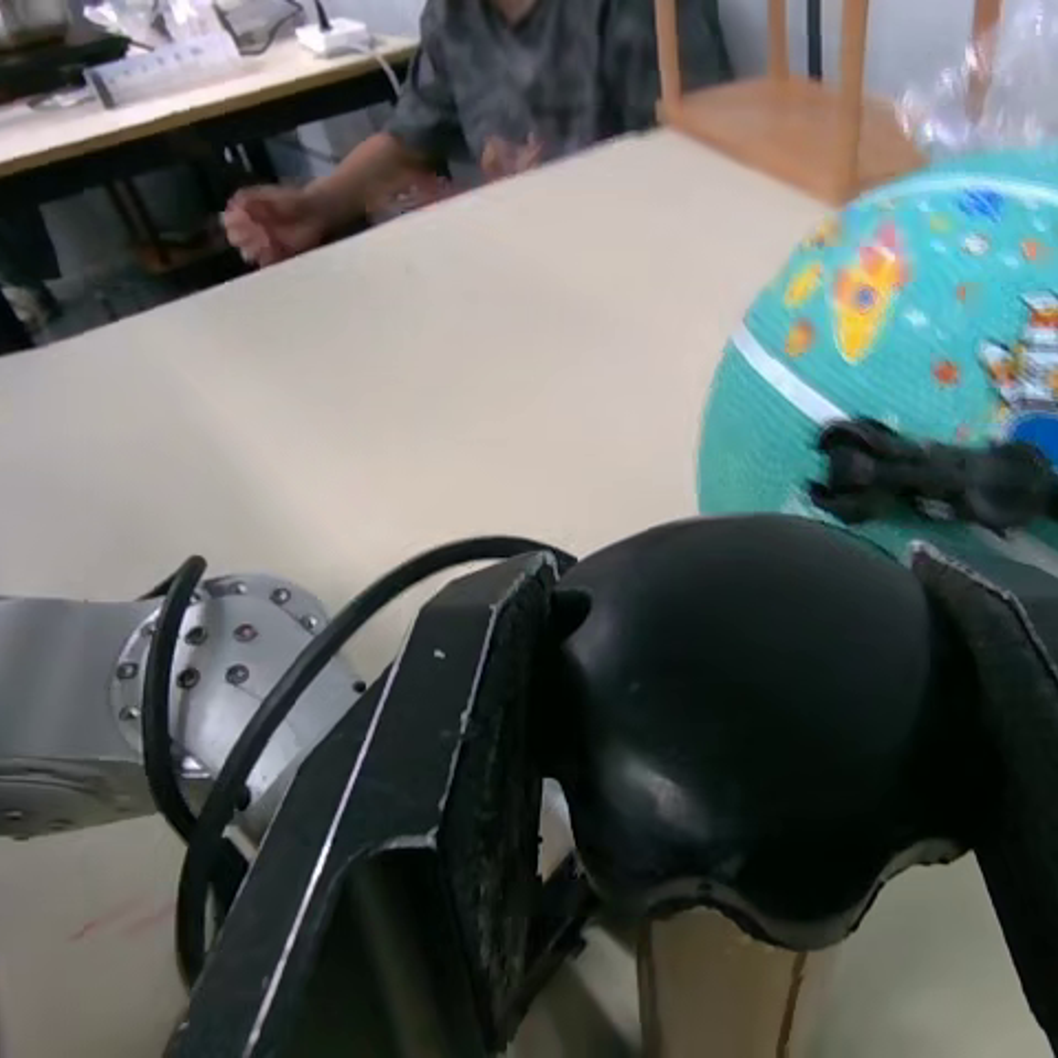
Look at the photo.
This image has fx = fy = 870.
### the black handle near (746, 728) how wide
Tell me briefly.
Side to side, the width of the black handle near (746, 728) is about 37mm.

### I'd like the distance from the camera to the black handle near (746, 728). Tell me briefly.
Measured from the camera, the black handle near (746, 728) is 73mm away.

